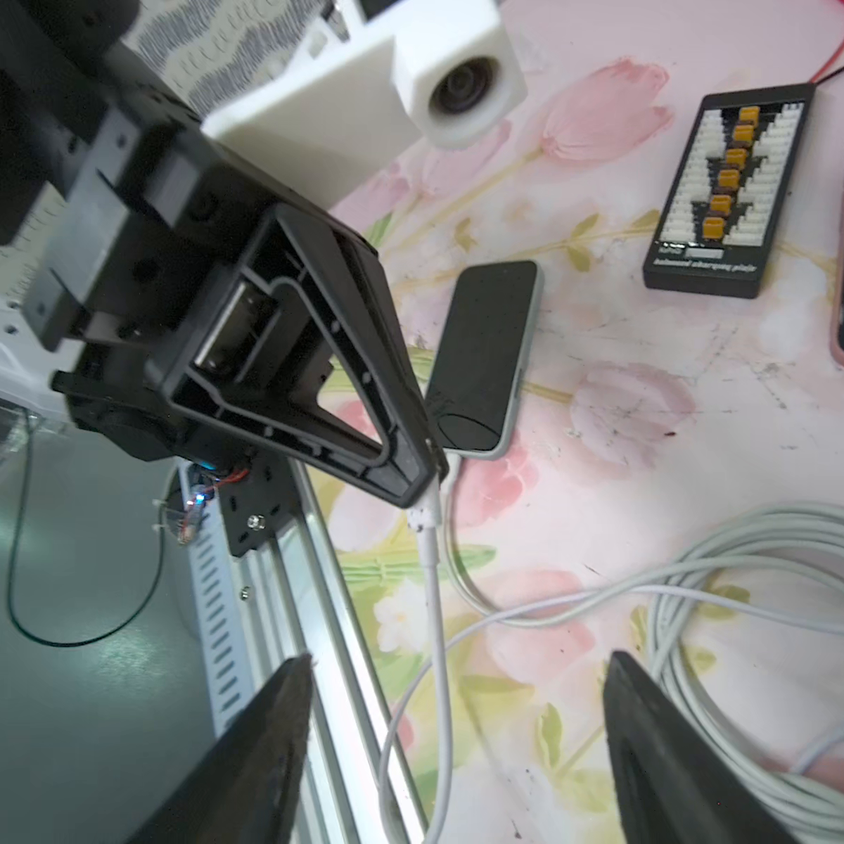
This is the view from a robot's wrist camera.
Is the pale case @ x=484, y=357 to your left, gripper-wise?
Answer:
No
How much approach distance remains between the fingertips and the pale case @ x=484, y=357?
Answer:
266 millimetres
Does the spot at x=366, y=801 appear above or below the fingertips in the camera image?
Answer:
Below
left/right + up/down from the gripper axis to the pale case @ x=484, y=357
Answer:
22 millimetres right; 33 millimetres down
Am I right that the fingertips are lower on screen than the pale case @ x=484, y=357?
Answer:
Yes
